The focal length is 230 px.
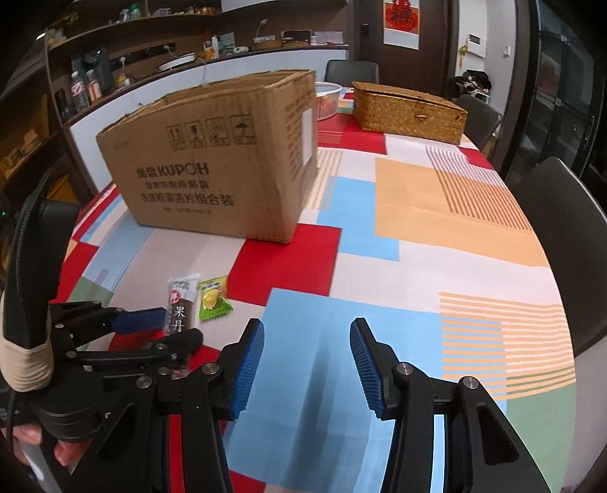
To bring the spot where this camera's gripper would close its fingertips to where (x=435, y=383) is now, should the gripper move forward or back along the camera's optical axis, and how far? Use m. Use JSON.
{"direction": "back", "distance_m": 0.058}

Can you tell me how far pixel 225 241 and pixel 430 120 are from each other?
1.529ft

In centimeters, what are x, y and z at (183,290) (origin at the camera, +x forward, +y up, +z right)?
(18.5, -2.5, -10.9)

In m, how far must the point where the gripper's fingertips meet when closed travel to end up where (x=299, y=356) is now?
0.044

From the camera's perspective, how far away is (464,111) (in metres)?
0.345

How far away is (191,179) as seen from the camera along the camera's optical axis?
0.588 feet

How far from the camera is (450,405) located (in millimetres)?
62

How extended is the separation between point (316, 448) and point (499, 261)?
26.0 cm

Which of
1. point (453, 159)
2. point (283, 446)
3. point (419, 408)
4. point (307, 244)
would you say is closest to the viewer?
point (419, 408)

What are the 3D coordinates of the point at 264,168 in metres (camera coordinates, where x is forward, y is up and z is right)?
(0.158, 0.067, -0.030)

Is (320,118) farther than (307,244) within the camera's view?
Yes

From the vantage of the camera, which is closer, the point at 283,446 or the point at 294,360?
the point at 283,446

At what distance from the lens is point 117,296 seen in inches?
7.67

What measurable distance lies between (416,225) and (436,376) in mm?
162

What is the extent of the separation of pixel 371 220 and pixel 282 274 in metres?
0.114

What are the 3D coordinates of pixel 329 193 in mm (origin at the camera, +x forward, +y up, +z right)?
(279, 83, 28)

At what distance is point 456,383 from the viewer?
6.9 centimetres

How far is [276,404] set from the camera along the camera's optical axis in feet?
0.450

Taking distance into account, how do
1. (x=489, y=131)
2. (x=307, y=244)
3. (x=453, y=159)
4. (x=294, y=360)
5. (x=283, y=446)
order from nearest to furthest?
(x=283, y=446) → (x=294, y=360) → (x=307, y=244) → (x=453, y=159) → (x=489, y=131)

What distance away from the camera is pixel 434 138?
1.347 ft

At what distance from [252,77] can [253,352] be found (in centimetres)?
28.7

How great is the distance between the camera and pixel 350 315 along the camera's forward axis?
7.01 inches

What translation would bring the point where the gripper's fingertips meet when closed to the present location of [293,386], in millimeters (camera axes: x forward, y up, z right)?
(16, -50, -10)

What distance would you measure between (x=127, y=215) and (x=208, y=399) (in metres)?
0.365

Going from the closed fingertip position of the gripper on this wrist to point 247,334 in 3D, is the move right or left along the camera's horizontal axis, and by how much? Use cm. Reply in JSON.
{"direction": "left", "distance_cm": 2.9}

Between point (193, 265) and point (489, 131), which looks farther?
point (489, 131)

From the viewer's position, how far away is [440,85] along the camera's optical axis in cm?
147.6
